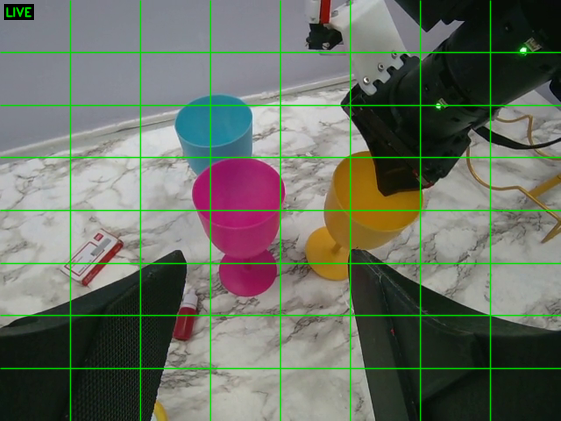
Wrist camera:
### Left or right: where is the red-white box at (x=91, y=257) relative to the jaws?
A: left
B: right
A

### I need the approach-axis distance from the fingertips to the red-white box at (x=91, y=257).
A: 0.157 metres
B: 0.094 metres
A

